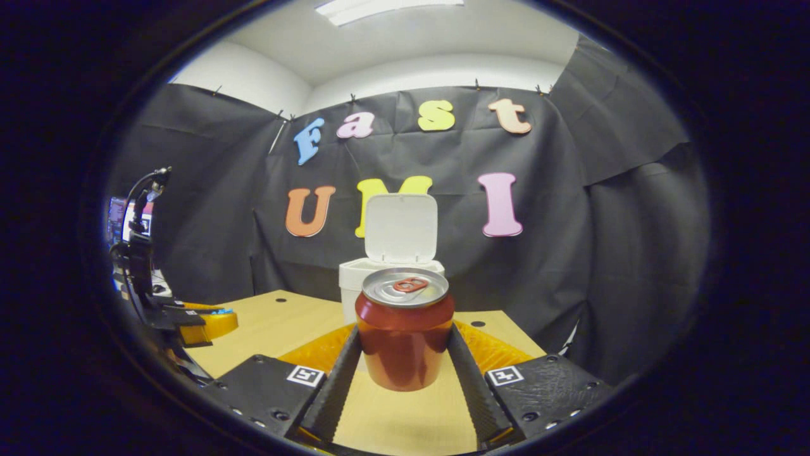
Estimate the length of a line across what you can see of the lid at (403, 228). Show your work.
True size ≈ 18.6 cm
Edge pixels: (365, 227), (436, 229)
Apparent size = √((436 − 365)² + (229 − 227)²) = 71 px
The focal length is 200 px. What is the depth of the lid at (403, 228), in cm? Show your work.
Distance from the camera = focal length × true size / apparent size = 200 × 18.6 / 71 = 52.4 cm
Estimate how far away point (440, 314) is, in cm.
10.3
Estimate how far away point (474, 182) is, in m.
0.807
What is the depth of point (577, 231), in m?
0.649
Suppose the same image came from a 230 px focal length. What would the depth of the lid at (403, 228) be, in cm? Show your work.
Distance from the camera = focal length × true size / apparent size = 230 × 18.6 / 71 = 60.3 cm
